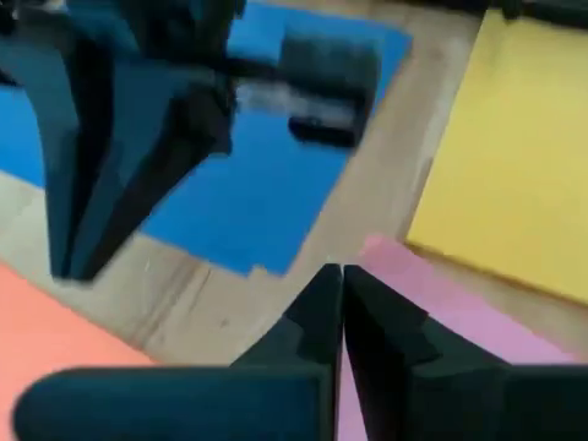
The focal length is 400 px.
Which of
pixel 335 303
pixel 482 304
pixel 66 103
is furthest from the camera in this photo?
pixel 482 304

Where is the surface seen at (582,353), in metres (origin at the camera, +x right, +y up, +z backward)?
(0.132, -0.061, -0.175)

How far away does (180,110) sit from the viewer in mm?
147

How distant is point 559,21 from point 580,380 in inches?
14.57

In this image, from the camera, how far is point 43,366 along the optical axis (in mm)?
193

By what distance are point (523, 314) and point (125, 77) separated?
19.9 cm

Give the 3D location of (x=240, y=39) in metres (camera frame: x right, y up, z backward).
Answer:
(-0.043, 0.148, -0.325)

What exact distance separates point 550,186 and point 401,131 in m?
0.094

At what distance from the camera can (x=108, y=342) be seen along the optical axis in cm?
19.7

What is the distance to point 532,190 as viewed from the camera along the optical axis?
0.225m

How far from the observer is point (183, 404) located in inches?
1.34

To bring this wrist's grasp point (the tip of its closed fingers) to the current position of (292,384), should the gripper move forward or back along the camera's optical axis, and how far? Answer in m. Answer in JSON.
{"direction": "back", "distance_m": 0.075}

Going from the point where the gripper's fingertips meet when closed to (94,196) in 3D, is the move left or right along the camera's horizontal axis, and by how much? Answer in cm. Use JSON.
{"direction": "left", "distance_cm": 8.0}

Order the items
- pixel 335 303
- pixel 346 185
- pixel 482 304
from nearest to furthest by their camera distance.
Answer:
pixel 335 303
pixel 482 304
pixel 346 185

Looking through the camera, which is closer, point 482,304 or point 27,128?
point 482,304

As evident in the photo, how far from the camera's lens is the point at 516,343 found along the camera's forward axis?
18.0 cm

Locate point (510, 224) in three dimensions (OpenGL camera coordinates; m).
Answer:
(0.119, -0.002, -0.214)

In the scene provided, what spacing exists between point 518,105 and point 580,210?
0.086 metres

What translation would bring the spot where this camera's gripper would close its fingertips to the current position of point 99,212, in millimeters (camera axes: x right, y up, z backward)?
(-79, 22, -26)

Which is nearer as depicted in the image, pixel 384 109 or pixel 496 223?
pixel 496 223

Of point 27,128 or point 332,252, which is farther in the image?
point 27,128

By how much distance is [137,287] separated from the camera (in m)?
0.213

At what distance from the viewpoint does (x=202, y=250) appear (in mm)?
222

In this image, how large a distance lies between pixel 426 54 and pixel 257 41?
0.134m

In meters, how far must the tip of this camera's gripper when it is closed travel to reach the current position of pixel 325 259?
0.104

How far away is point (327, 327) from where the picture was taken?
6.8 centimetres

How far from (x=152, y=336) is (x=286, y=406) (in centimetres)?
18.2
